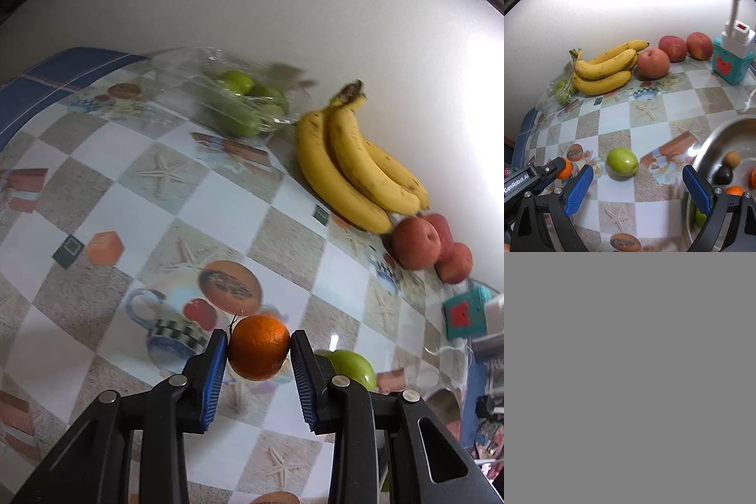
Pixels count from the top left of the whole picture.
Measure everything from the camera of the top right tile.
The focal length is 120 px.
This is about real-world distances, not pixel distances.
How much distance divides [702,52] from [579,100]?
1.161 feet

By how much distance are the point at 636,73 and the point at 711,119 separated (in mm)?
205

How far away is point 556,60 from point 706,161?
504 mm

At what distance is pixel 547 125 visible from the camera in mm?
325

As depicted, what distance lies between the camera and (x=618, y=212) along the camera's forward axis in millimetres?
150

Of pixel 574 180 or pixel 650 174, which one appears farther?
pixel 650 174

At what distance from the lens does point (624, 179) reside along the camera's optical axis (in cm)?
17.3

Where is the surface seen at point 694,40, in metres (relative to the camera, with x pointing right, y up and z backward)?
(0.152, 0.215, -0.204)

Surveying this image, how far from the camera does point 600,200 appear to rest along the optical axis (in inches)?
6.62

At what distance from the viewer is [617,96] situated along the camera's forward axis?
0.258m

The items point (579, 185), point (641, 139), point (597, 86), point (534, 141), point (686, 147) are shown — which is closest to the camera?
point (579, 185)

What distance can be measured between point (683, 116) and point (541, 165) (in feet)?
1.238

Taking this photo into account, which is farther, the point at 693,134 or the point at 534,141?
the point at 534,141

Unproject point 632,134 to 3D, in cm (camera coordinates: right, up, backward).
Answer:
(0.5, -1.4, -20.3)

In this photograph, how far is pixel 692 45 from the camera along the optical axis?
8.50 inches

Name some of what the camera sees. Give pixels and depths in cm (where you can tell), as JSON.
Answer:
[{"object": "steel bowl", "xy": [732, 124], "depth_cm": 12.0}, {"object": "teal box", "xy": [731, 64]}, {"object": "green fruit", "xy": [622, 162], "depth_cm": 15.2}]

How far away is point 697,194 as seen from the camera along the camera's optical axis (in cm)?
6.8

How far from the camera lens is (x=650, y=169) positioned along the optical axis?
6.55 inches
